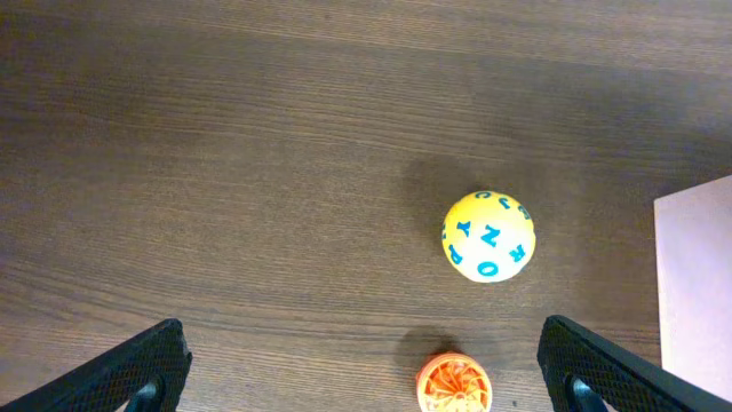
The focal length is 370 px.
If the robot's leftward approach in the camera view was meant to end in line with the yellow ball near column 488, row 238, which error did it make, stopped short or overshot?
overshot

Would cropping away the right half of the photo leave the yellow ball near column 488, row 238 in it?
no

